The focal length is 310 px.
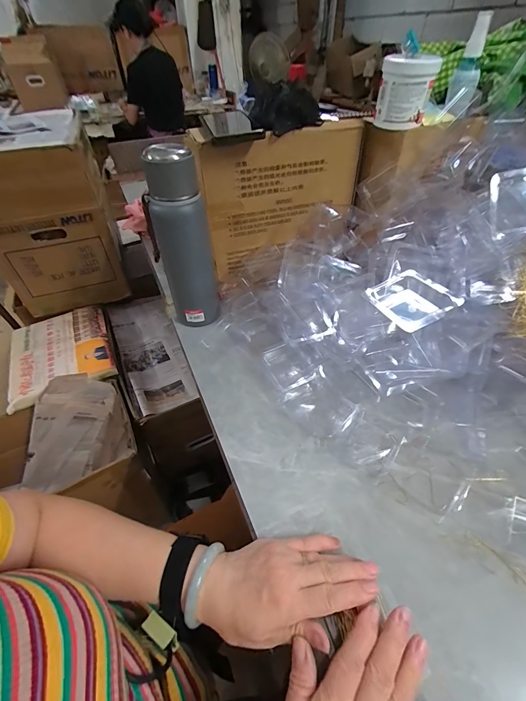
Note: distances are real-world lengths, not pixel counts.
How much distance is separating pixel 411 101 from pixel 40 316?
3.992 feet

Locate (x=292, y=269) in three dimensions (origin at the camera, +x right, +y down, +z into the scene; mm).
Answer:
(52, -141, 537)

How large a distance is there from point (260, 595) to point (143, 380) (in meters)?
0.786

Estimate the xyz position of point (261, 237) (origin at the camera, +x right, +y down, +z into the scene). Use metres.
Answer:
(-0.003, -0.218, 0.597)

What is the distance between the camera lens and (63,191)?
0.879 metres

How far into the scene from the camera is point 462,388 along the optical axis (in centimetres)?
45.1

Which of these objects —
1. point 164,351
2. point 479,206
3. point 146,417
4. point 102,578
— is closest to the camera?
point 102,578

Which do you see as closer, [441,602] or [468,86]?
[441,602]

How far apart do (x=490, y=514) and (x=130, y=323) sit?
3.821ft

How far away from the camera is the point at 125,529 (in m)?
0.320

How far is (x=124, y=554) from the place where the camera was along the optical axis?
303mm

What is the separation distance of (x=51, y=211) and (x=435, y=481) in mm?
1132

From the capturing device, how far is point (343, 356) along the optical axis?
482mm

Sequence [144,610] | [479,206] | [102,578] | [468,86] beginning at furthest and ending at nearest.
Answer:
[468,86]
[479,206]
[144,610]
[102,578]

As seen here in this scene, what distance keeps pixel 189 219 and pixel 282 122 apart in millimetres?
209

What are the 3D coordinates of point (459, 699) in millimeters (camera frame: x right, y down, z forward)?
(158, 282, 250)

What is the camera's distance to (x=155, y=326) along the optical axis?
117.2cm

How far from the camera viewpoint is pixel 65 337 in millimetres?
1004

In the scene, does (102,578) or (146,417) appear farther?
(146,417)

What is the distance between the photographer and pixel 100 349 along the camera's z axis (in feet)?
3.117

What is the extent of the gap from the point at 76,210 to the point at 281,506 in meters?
1.001

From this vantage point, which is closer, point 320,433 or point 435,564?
point 435,564

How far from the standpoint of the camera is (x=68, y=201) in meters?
0.896
